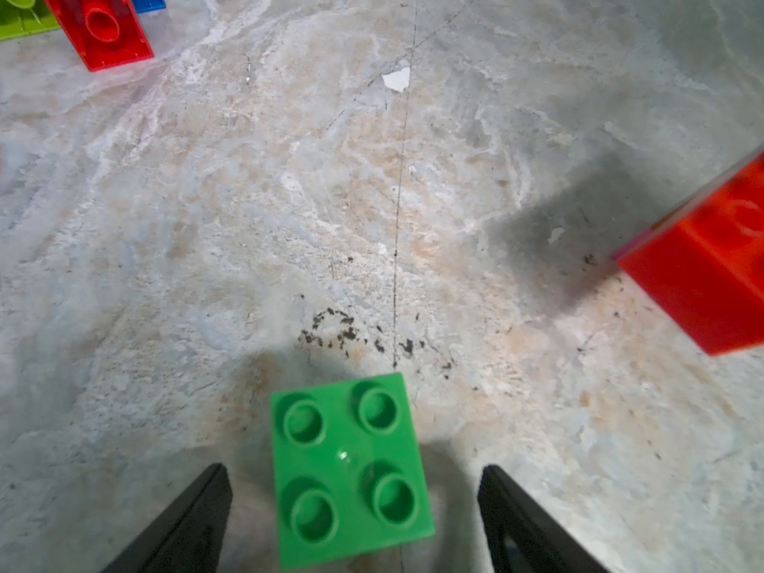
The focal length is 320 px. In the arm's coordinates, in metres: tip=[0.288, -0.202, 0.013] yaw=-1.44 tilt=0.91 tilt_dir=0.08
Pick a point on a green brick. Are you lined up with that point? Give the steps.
Green brick: at (351, 472)
Going straight down, the gripper lands at: (355, 474)
Gap right in the image ≈ -0.002 m
Gap up in the image ≈ 0.002 m
Image right, in the arm's axes = (cos(yaw), sin(yaw)) = (cos(-1.44), sin(-1.44)) = (0.130, -0.991)
Image up, in the arm's axes = (-sin(yaw), cos(yaw)) = (0.991, 0.130)
Move = gap right × image right + gap up × image up = -0.002 × (0.130, -0.991) + 0.002 × (0.991, 0.130) = (0.002, 0.002) m
Goal = tip + move = (0.288, -0.202) + (0.002, 0.002) = (0.290, -0.200) m
Length of the move = √(0.002² + 0.002²) = 0.003 m
Lined up (within 0.02 m)? 0.003 < 0.02, so yes
